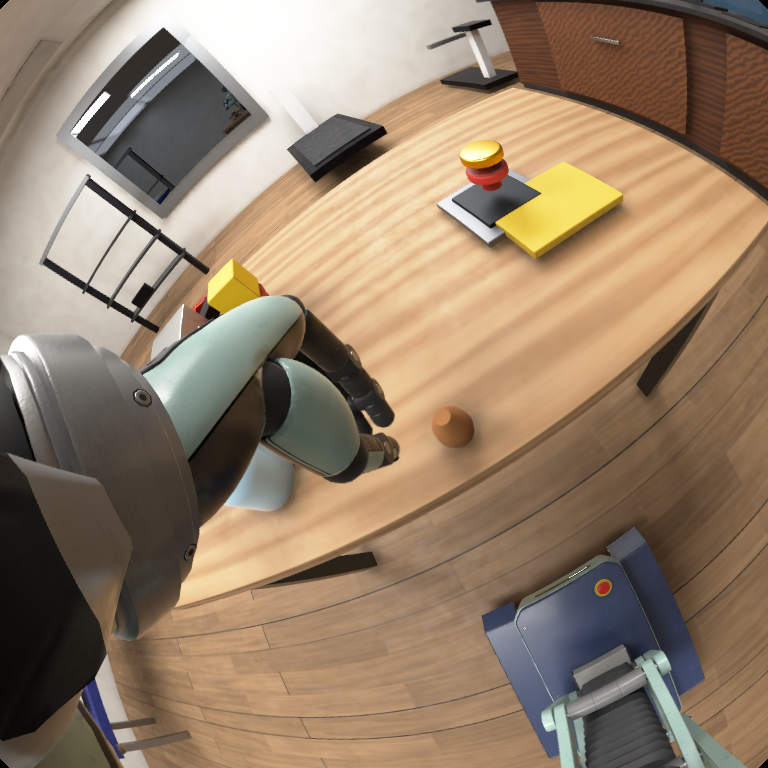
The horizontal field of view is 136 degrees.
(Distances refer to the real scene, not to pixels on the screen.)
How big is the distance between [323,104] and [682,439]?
163.00 inches

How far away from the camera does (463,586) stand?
90.3cm

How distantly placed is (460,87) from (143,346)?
474.1cm

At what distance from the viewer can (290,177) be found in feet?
9.71

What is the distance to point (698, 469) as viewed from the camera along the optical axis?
25.98 inches

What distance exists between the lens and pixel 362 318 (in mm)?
450

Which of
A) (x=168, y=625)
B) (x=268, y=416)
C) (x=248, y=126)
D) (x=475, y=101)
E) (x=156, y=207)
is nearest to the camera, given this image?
(x=268, y=416)

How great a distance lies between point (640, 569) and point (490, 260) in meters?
0.88

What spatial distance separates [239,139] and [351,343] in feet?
12.05

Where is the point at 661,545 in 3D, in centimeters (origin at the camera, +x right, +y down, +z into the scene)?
(85.6, 49.8, 64.6)

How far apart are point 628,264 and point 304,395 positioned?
0.40m

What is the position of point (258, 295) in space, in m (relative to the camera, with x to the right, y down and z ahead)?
(-0.158, -0.112, 0.377)

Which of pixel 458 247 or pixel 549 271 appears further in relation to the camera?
pixel 458 247

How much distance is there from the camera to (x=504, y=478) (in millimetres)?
988

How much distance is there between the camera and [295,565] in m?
0.35

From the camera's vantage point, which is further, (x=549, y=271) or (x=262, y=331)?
(x=549, y=271)

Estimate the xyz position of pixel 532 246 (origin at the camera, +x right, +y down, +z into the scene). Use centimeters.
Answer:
(18.0, -16.6, 33.9)

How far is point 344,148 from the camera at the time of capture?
6.632 ft

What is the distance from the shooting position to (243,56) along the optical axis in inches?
71.95

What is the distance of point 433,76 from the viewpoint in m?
2.64

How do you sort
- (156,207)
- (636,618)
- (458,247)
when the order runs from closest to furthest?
(458,247), (636,618), (156,207)

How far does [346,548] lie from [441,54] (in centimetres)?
469.5

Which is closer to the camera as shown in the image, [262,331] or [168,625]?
[262,331]
